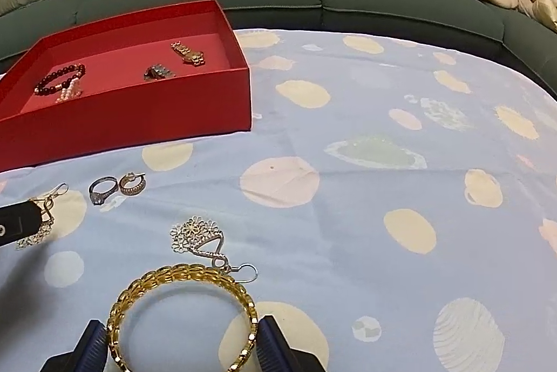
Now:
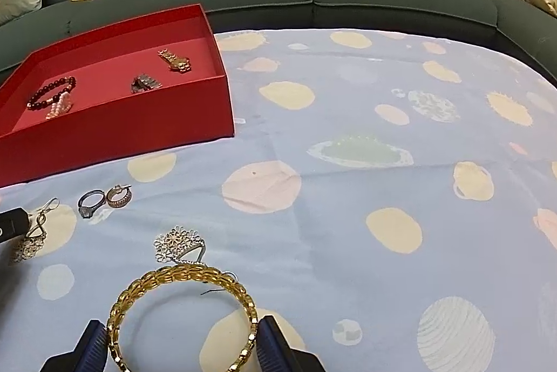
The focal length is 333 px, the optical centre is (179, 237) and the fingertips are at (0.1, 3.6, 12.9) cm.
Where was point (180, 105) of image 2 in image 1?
[196, 96]
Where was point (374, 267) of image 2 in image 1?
[391, 266]
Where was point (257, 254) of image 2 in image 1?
[276, 248]
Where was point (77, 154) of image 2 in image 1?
[88, 140]
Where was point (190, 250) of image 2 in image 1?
[208, 241]
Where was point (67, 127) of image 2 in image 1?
[77, 112]
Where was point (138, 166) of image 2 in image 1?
[153, 155]
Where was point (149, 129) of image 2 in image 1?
[164, 118]
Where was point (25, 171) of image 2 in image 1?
[33, 155]
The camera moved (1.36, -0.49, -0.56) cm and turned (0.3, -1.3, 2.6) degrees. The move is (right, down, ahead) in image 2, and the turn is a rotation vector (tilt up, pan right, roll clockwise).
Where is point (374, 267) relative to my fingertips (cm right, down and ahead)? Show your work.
In image 1: (391, 266)
Lens distortion: too large to triangulate
Depth by eye ≈ 14.7 cm
Right of the camera ≈ 9.9 cm
Down from the camera ≈ 1.5 cm
Offset = (right, down, depth) - fingertips = (9.9, 1.5, 14.7) - (0.1, 3.6, 12.9) = (9.8, -2.1, 1.8) cm
Would closing now pinch that exact spot? no
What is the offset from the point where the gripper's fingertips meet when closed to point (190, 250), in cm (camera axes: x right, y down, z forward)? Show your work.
In image 1: (208, 241)
Lens distortion: small
Without the rotation = (208, 241) rotated by (-0.3, 1.3, -2.6) degrees = (216, 241)
Shift in x = 216 - 190 = 26 px
Pixels from centre = 216 - 179 = 37 px
Depth = (focal length · move right - pixels from centre · move ahead) / shift = (333 · 1.36 - 37 · (-0.56)) / 26 = (452.88 - (-20.72)) / 26 = 473.6 / 26 = 18.2 cm
Right of the camera = (x - centre x) · depth / focal length = (190 - 179) · 18.2 / 333 = 0.6 cm
Down from the camera = (y - centre y) · depth / focal length = (250 - 237) · 18.2 / 333 = 0.7 cm
Offset = (right, down, depth) - fingertips = (0.6, 0.7, 18.2) - (0.1, 3.6, 12.9) = (0.5, -2.9, 5.3) cm
Would closing now pinch that exact spot? no
